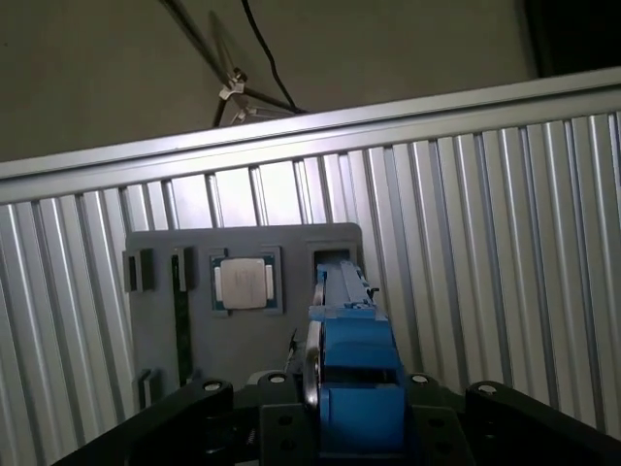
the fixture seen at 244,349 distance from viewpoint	33.6 cm
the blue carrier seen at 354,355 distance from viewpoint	11.6 cm
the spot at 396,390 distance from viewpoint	10.3 cm
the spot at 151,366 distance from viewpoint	33.6 cm
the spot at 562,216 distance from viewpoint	33.8 cm
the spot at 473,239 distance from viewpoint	33.9 cm
